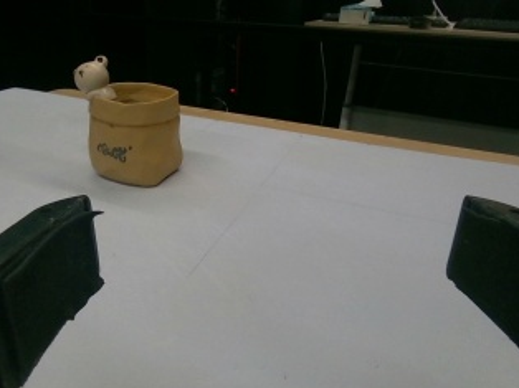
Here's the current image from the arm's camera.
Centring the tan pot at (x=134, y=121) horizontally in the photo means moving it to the right.
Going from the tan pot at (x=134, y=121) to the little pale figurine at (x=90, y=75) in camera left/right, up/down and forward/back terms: 3.6 cm left, 3.7 cm up and 0.2 cm back.
